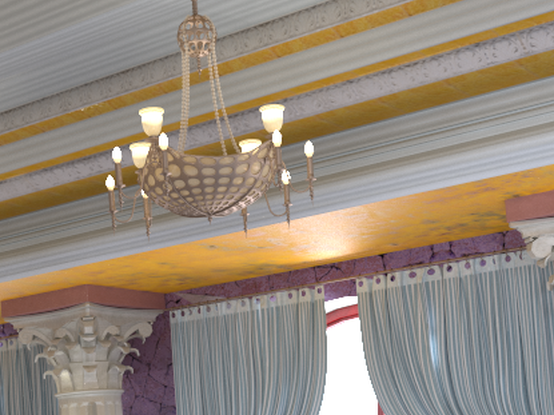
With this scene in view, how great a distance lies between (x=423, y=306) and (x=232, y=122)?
2.34 metres

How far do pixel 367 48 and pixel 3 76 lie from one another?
2.69 meters

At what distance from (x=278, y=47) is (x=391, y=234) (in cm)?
203

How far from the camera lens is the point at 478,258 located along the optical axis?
877 centimetres

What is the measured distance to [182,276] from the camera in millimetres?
9660

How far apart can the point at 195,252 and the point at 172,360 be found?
1.94 metres

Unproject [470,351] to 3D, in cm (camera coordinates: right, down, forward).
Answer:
(147, 110, 870)

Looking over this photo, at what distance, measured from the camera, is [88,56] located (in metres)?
7.72

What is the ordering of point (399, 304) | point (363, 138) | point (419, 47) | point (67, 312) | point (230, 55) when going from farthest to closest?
point (67, 312), point (399, 304), point (363, 138), point (230, 55), point (419, 47)

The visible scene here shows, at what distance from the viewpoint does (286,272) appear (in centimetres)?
982

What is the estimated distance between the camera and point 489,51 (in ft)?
22.0

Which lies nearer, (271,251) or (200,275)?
(271,251)

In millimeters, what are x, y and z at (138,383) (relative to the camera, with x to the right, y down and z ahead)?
(-1297, 1643, 10552)

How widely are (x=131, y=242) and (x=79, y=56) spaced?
1.42 metres

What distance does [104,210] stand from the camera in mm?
8846

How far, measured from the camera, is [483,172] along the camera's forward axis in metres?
7.00

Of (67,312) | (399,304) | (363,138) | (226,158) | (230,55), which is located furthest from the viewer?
(67,312)

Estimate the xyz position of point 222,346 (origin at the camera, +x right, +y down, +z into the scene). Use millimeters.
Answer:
(-477, 1217, 9962)

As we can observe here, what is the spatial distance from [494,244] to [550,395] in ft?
4.13

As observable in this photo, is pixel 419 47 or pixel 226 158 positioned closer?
pixel 226 158

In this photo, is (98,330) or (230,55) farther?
(98,330)

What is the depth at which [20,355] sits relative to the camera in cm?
1130

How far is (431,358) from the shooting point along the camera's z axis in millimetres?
8873
